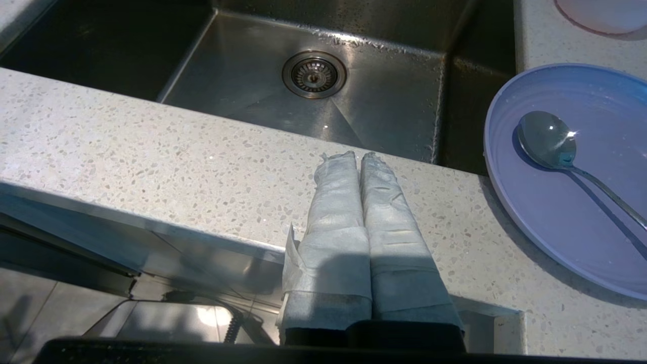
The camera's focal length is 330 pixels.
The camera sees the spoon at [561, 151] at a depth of 25 cm.
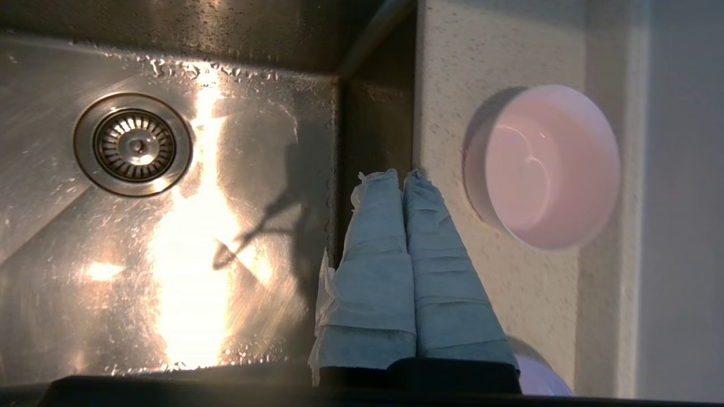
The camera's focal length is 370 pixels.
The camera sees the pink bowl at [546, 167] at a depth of 31 cm.
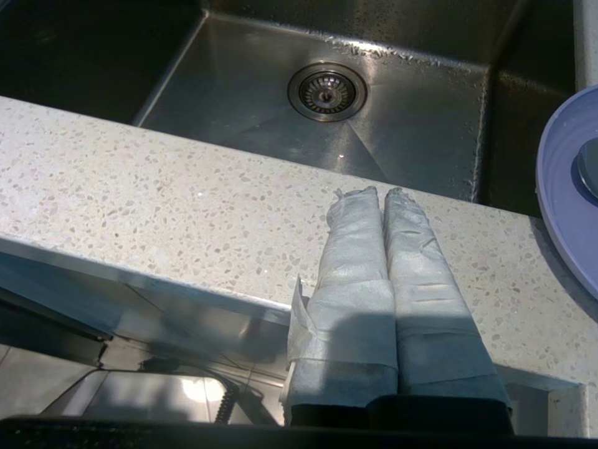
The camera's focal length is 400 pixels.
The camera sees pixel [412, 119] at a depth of 50 cm.
